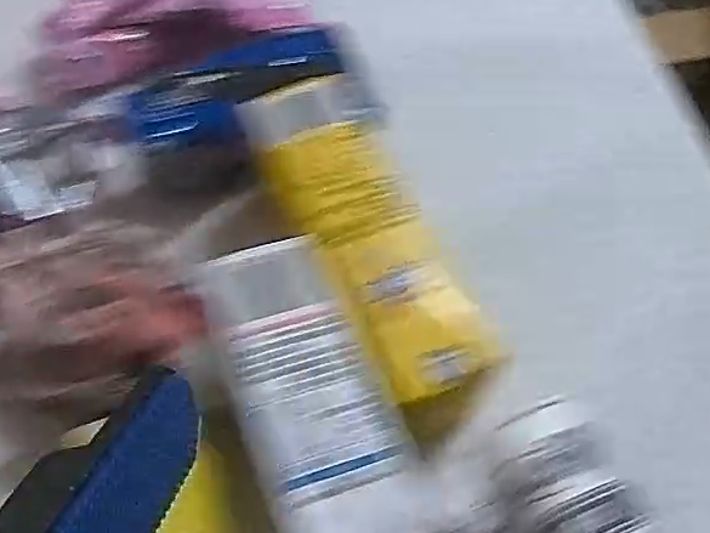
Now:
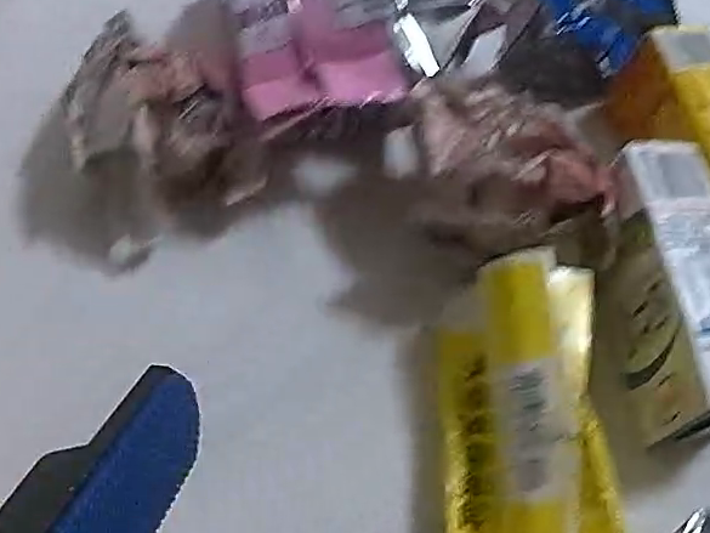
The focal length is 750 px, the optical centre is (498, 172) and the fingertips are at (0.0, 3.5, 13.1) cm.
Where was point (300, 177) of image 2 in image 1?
out of view
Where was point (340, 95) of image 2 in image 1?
out of view
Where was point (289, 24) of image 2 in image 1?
out of view
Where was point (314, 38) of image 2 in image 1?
out of view
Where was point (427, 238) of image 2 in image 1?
[37, 408]
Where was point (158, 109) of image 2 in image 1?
out of view
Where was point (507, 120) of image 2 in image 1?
[76, 269]
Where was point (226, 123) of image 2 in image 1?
out of view
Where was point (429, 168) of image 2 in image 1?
[2, 343]
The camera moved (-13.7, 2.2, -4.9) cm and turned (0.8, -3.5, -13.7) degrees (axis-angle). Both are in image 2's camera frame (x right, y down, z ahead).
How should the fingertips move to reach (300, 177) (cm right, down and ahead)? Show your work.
Match in image 1: out of view, so can't triangulate
Depth ~ 30.3 cm
Right of the camera ~ -8.2 cm
Down from the camera ~ 0.2 cm
From the fingertips = (right, down, depth) - fingertips = (-8.2, 0.2, 30.3) - (0.0, 3.5, 13.1) = (-8.2, -3.3, 17.2) cm
Would the fingertips close on that exact spot? no
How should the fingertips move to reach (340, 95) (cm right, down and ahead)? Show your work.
Match in image 1: out of view, so can't triangulate
Depth ~ 26.5 cm
Right of the camera = (x - centre x) * depth / focal length = (340 - 498) * 26.5 / 750 = -5.6 cm
Down from the camera = (y - centre y) * depth / focal length = (95 - 172) * 26.5 / 750 = -2.7 cm
From the fingertips = (right, down, depth) - fingertips = (-5.6, -2.7, 26.5) - (0.0, 3.5, 13.1) = (-5.6, -6.2, 13.4) cm
Would the fingertips close on that exact spot? no
